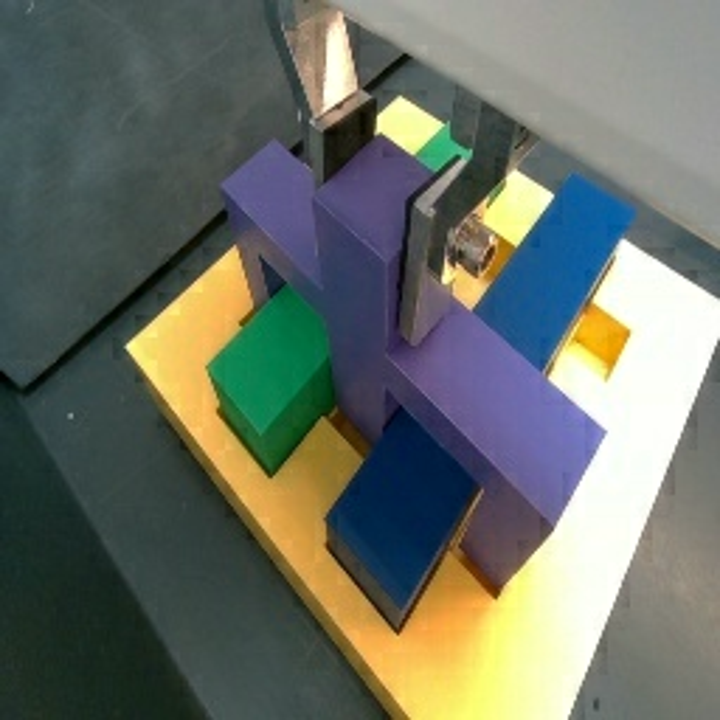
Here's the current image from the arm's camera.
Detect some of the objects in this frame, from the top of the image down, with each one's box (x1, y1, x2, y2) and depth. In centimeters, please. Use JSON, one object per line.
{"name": "green block", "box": [416, 124, 470, 172], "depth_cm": 25.2}
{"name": "blue block", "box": [475, 174, 636, 371], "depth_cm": 20.7}
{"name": "yellow board", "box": [129, 242, 720, 720], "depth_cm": 16.5}
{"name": "green block", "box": [208, 287, 335, 475], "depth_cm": 18.4}
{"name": "blue block", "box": [326, 408, 478, 630], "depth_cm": 15.8}

